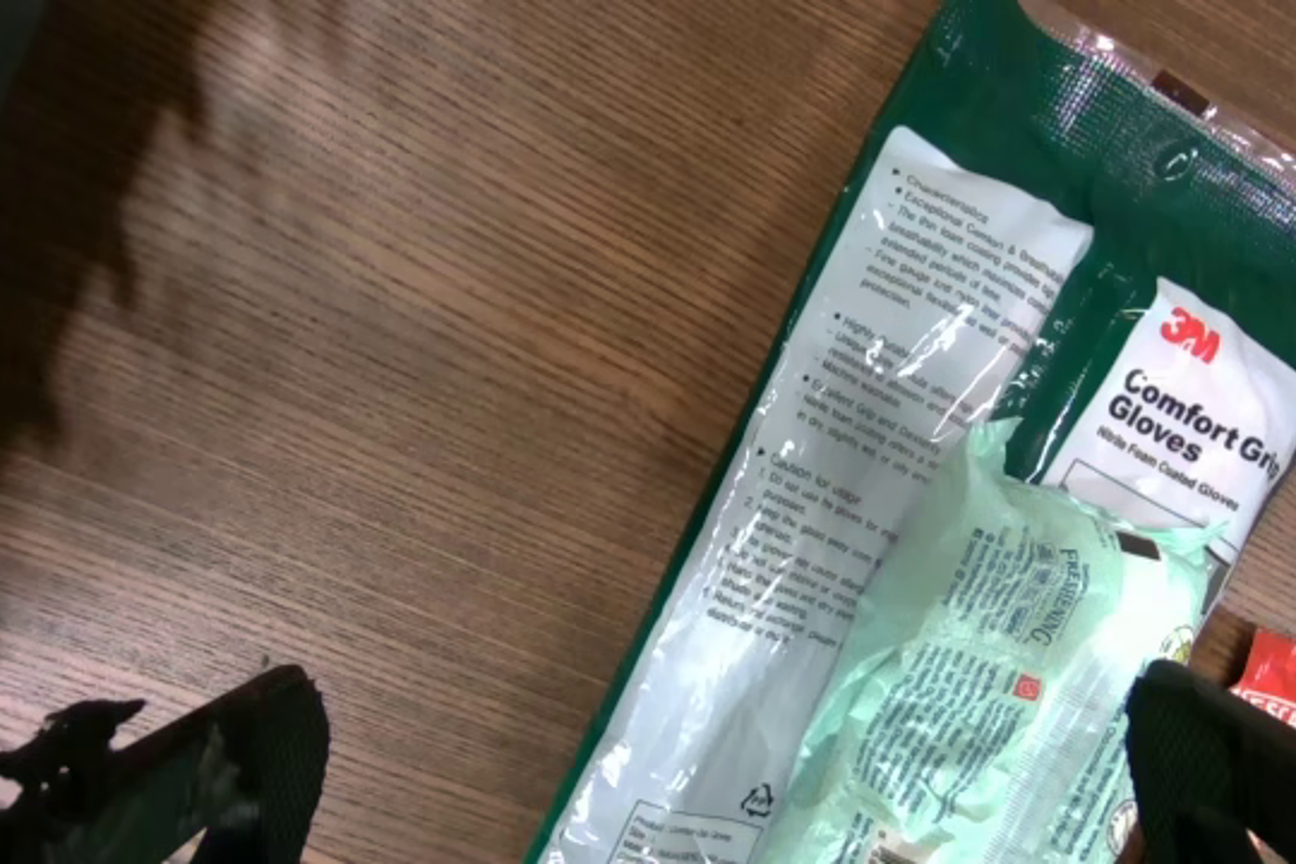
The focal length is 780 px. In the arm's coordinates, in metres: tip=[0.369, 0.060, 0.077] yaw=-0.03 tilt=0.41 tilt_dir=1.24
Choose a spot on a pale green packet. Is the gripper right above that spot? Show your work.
Pale green packet: at (1030, 598)
Where the gripper would land: (681, 554)
Error right in the image ≈ 0.065 m
Error up in the image ≈ -0.002 m
Image right, in the arm's axes = (cos(yaw), sin(yaw)) = (cos(-0.03), sin(-0.03)) = (1.000, -0.030)
Image up, in the arm's axes = (-sin(yaw), cos(yaw)) = (0.030, 1.000)
Move = error right × image right + error up × image up = 0.065 × (1.000, -0.030) + (-0.002) × (0.030, 1.000) = (0.065, -0.004) m
New position = tip + move = (0.369, 0.060) + (0.065, -0.004) = (0.434, 0.056) m
Length of the move = √(0.065² + (-0.004)²) = 0.065 m
Lined up (within 0.02 m)? 0.065 ≥ 0.02, so no
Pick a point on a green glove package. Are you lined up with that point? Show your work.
Green glove package: at (1095, 274)
Where the gripper would land: (681, 554)
Error right in the image ≈ 0.095 m
Error up in the image ≈ 0.066 m
Image right, in the arm's axes = (cos(yaw), sin(yaw)) = (cos(-0.03), sin(-0.03)) = (1.000, -0.030)
Image up, in the arm's axes = (-sin(yaw), cos(yaw)) = (0.030, 1.000)
Move = error right × image right + error up × image up = 0.095 × (1.000, -0.030) + 0.066 × (0.030, 1.000) = (0.097, 0.063) m
New position = tip + move = (0.369, 0.060) + (0.097, 0.063) = (0.466, 0.123) m
Length of the move = √(0.097² + 0.063²) = 0.116 m
Lined up (within 0.02 m)? 0.116 ≥ 0.02, so no
